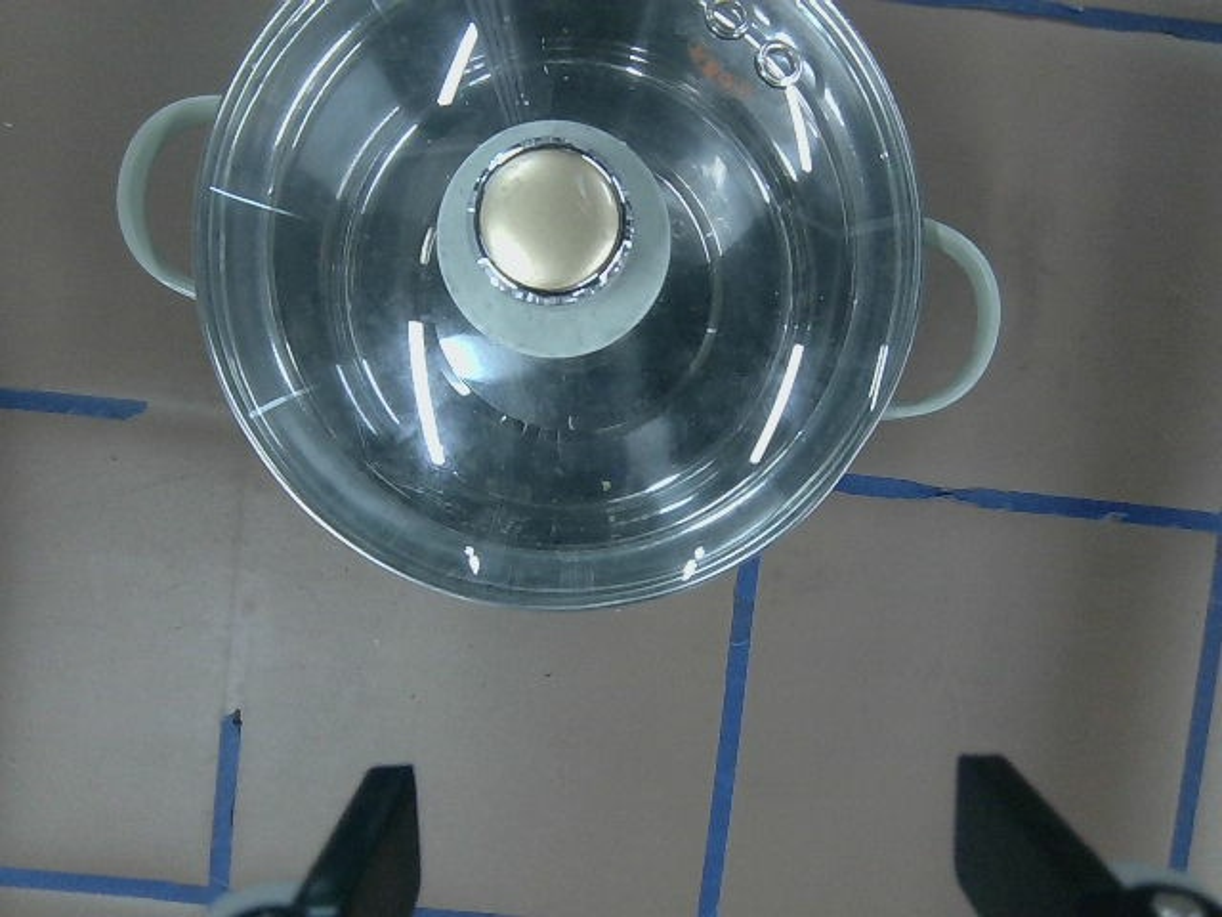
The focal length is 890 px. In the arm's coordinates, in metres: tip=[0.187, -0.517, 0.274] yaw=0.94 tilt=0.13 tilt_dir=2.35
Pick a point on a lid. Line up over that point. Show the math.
Lid: pixel (558, 272)
Spot straight below the gripper: (631, 584)
Gap right in the image ~ -0.023 m
Gap up in the image ~ 0.110 m
Image right, in the arm's axes = (cos(yaw), sin(yaw)) = (cos(0.94), sin(0.94)) = (0.590, 0.808)
Image up, in the arm's axes = (-sin(yaw), cos(yaw)) = (-0.808, 0.590)
Move = gap right * image right + gap up * image up = -0.023 * (0.590, 0.808) + 0.110 * (-0.808, 0.590) = (-0.102, 0.046) m
New position = tip + move = (0.187, -0.517) + (-0.102, 0.046) = (0.085, -0.471) m
Distance to move = sqrt((-0.102)**2 + 0.046**2) = 0.112 m
Lined up already (within 0.02 m)? 0.112 >= 0.02, so no
